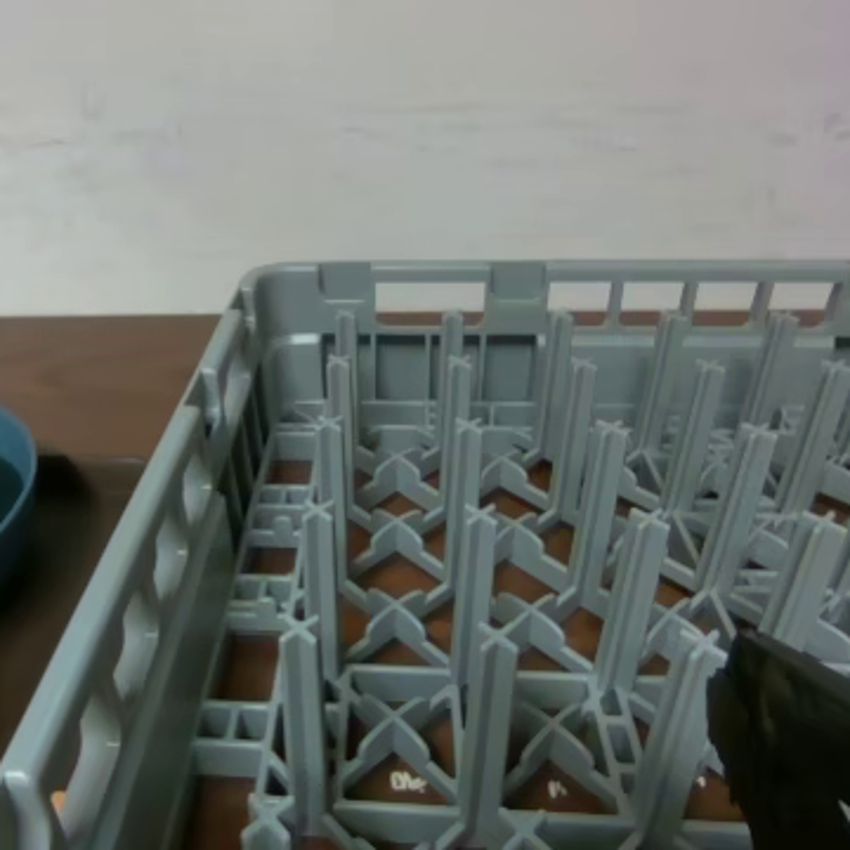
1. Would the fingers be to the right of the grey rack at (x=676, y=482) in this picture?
no
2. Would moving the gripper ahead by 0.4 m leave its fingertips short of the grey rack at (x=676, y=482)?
no
